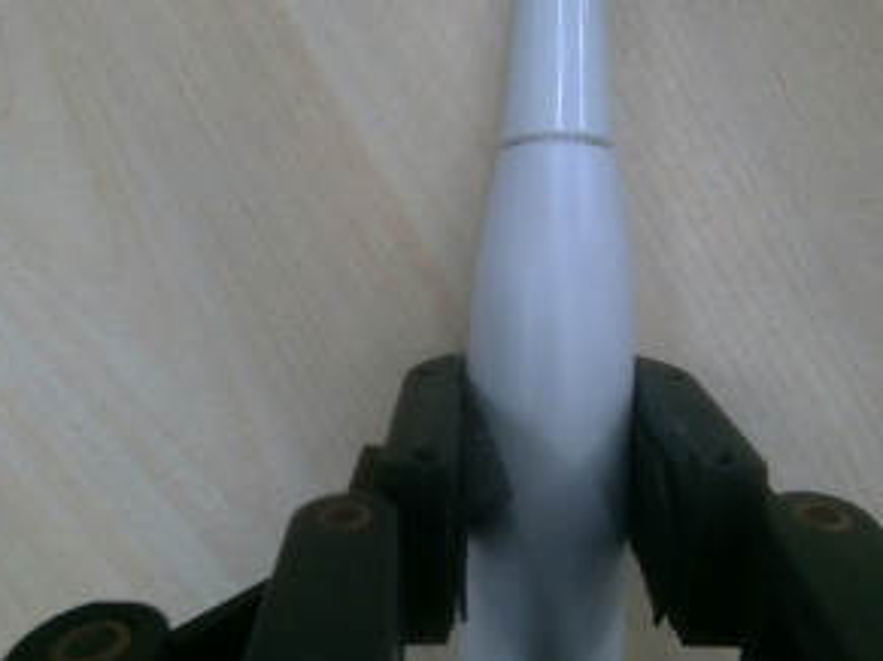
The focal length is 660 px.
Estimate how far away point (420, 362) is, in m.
0.11
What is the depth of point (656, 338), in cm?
11.3
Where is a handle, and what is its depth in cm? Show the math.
Pixel: (553, 274)
Endpoints: (468, 362), (632, 365)
Size in pixels = √((632 - 468)² + (365 - 362)²) = 164 px
Real size ≈ 2.2 cm
Distance = focal length × real size / size in pixels = 660 × 2.2 / 164 = 8.9 cm
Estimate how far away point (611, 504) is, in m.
0.09
